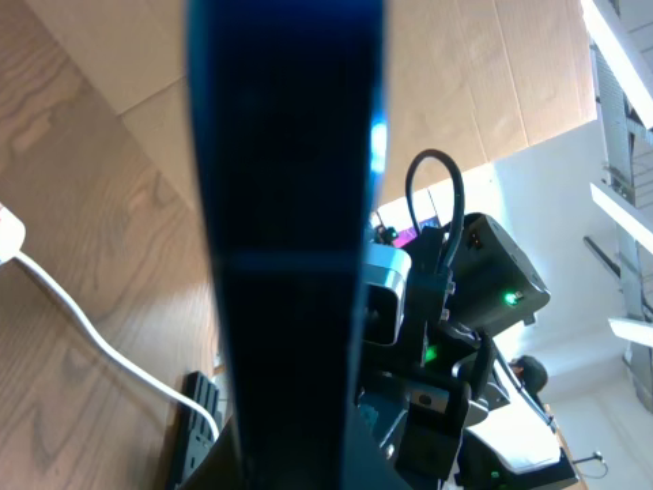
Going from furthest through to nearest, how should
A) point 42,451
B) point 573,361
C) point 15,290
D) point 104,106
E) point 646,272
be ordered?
1. point 573,361
2. point 646,272
3. point 104,106
4. point 15,290
5. point 42,451

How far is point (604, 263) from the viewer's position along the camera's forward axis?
4441 mm

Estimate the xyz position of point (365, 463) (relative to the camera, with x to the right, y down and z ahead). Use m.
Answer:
(0.006, 0.033, 0.067)

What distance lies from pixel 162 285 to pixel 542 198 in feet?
13.218

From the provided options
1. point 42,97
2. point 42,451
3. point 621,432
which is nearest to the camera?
point 42,451

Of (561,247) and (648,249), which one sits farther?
(561,247)

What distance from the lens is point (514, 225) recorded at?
419.4 centimetres

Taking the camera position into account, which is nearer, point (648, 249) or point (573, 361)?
point (648, 249)

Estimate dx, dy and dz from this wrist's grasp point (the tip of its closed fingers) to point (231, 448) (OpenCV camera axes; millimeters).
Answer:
(-8, -1, -26)

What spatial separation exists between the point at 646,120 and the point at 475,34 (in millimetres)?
3128

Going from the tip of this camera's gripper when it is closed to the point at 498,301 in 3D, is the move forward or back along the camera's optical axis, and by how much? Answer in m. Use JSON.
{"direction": "forward", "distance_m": 0.166}

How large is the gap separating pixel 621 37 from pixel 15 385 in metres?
3.771

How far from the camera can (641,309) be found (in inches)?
175.10

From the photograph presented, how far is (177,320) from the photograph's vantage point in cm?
72.2

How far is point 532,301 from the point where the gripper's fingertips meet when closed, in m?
0.208

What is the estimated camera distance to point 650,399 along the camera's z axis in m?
4.709

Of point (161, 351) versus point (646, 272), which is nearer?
point (161, 351)

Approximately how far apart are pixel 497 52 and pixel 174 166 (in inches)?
24.35

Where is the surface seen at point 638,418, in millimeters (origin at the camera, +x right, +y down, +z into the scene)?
(3171, 1769, 4668)

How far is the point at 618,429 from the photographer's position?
4.648 m

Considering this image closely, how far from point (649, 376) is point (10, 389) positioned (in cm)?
582.4

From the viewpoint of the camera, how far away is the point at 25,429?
408mm

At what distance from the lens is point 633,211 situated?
12.762 feet

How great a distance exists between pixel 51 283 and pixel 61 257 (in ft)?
0.181

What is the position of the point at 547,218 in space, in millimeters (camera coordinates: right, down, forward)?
(2018, -243, 4172)

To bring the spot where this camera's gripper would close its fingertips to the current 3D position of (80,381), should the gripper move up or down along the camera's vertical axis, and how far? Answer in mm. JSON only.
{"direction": "down", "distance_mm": 125}

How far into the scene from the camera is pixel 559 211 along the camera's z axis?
414.6 cm
